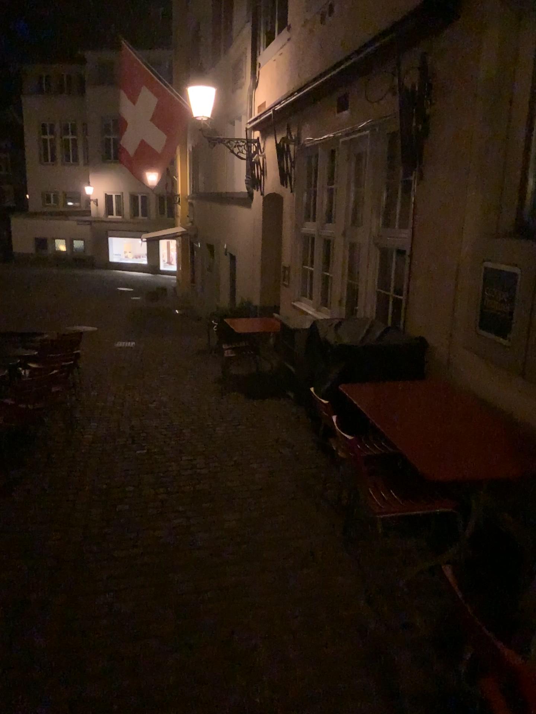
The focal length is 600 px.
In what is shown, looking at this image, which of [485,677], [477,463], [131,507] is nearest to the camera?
[485,677]

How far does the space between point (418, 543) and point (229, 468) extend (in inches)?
66.2

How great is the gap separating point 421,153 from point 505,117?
3.57 feet

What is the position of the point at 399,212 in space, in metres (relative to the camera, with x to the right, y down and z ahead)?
(1.09, -1.13, 4.89)

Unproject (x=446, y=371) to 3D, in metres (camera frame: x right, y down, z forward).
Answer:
(1.29, 0.16, 4.25)

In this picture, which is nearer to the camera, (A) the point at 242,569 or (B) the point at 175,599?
(B) the point at 175,599

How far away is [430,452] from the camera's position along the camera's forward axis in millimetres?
2789

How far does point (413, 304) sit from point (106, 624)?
129 inches

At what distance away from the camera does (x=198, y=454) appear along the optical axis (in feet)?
15.8

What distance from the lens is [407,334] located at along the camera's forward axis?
4.86m

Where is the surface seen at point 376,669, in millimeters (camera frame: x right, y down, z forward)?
(421, 1226, 2277)

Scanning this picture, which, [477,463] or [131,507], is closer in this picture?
[477,463]

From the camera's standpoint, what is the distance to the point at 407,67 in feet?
14.9

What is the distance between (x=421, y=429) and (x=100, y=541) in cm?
188

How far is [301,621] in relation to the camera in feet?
8.44

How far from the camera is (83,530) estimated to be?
349cm

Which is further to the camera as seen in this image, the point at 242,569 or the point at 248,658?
the point at 242,569

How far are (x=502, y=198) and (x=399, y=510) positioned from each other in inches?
76.3

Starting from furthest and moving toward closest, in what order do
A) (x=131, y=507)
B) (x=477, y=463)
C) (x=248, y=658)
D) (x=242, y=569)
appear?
1. (x=131, y=507)
2. (x=242, y=569)
3. (x=477, y=463)
4. (x=248, y=658)

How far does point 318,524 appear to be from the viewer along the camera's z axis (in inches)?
140

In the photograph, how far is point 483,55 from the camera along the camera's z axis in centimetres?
359

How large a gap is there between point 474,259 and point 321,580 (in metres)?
2.13

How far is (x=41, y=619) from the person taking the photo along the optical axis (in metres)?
2.64
